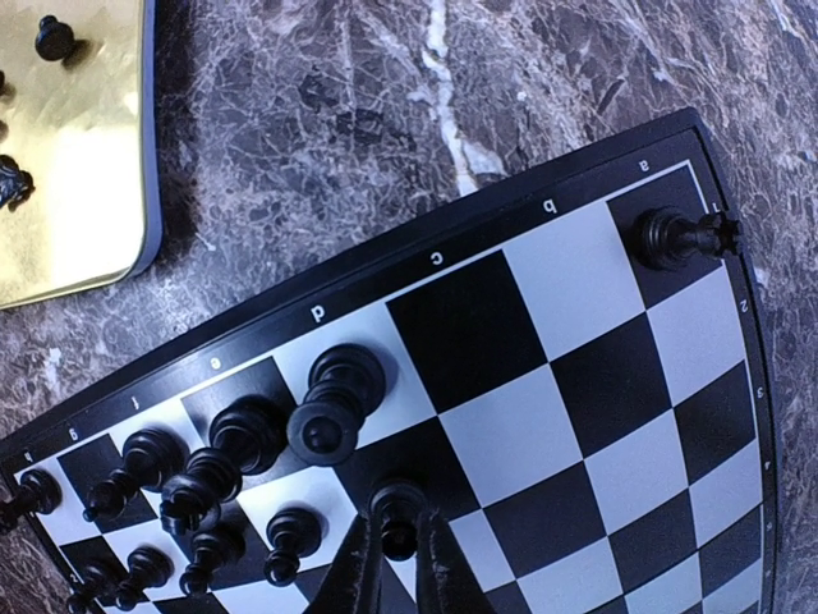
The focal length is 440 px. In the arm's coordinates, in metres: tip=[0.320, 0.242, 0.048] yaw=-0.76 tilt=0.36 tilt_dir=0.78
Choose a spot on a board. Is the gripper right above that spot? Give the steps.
Board: pixel (578, 406)
Going straight down, the gripper lands at: (398, 493)
Offset right in the image: about 0.048 m
Offset up in the image: about 0.025 m
Image right, in the arm's axes = (cos(yaw), sin(yaw)) = (cos(-0.76), sin(-0.76)) = (0.725, -0.689)
Image up, in the arm's axes = (-sin(yaw), cos(yaw)) = (0.689, 0.725)
Move = offset right * image right + offset up * image up = 0.048 * (0.725, -0.689) + 0.025 * (0.689, 0.725) = (0.052, -0.015) m
Target = tip + move = (0.320, 0.242) + (0.052, -0.015) = (0.372, 0.227) m
Distance to move = sqrt(0.052^2 + (-0.015)^2) = 0.054 m
Lined up (within 0.02 m)? 0.054 >= 0.02, so no
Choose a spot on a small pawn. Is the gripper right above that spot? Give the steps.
Small pawn: pixel (294, 530)
Going straight down, the gripper lands at: (398, 493)
Offset right in the image: about -0.028 m
Offset up in the image: about -0.008 m
Image right, in the arm's axes = (cos(yaw), sin(yaw)) = (cos(-0.76), sin(-0.76)) = (0.725, -0.689)
Image up, in the arm's axes = (-sin(yaw), cos(yaw)) = (0.689, 0.725)
Move = offset right * image right + offset up * image up = -0.028 * (0.725, -0.689) + (-0.008) * (0.689, 0.725) = (-0.026, 0.013) m
Target = tip + move = (0.320, 0.242) + (-0.026, 0.013) = (0.294, 0.255) m
Distance to move = sqrt((-0.026)^2 + 0.013^2) = 0.029 m
Lined up (within 0.02 m)? 0.029 >= 0.02, so no
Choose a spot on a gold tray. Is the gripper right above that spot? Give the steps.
Gold tray: pixel (74, 114)
Going straight down, the gripper lands at: (398, 493)
Offset right in the image: about -0.114 m
Offset up in the image: about 0.119 m
Image right, in the arm's axes = (cos(yaw), sin(yaw)) = (cos(-0.76), sin(-0.76)) = (0.725, -0.689)
Image up, in the arm's axes = (-sin(yaw), cos(yaw)) = (0.689, 0.725)
Move = offset right * image right + offset up * image up = -0.114 * (0.725, -0.689) + 0.119 * (0.689, 0.725) = (-0.001, 0.165) m
Target = tip + move = (0.320, 0.242) + (-0.001, 0.165) = (0.319, 0.407) m
Distance to move = sqrt((-0.001)^2 + 0.165^2) = 0.165 m
Lined up (within 0.02 m)? 0.165 >= 0.02, so no
